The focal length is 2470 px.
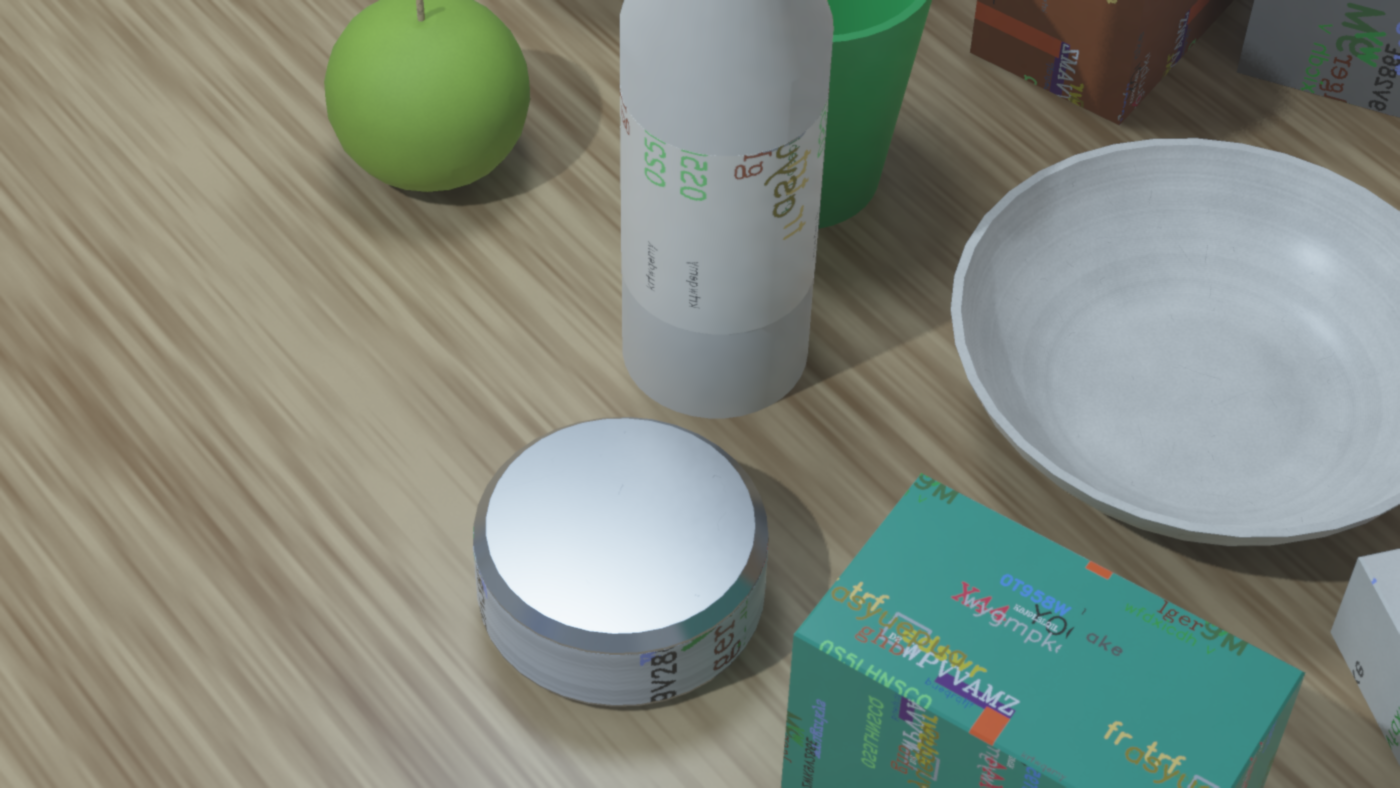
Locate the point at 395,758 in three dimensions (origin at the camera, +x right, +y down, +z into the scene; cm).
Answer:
(-8.6, 10.3, 69.6)

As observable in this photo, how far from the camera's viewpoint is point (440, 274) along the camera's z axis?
816 mm

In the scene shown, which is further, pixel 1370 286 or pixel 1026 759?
pixel 1370 286

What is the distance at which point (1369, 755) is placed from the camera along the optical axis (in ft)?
2.305

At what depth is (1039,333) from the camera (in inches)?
31.17

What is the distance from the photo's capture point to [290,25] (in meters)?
0.894

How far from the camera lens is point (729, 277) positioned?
2.390 ft

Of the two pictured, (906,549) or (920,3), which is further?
(920,3)

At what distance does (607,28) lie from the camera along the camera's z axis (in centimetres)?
89.6

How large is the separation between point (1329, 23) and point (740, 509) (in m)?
0.299

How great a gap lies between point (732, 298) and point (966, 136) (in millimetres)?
164

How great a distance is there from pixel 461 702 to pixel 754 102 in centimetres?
19.0

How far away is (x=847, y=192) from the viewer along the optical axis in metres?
0.821

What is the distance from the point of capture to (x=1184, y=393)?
2.570 ft

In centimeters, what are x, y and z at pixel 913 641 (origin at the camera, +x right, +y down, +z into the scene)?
(5.5, 6.3, 63.2)

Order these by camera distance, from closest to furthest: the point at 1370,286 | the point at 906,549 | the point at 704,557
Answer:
the point at 906,549 → the point at 704,557 → the point at 1370,286

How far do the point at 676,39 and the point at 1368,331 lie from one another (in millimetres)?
262
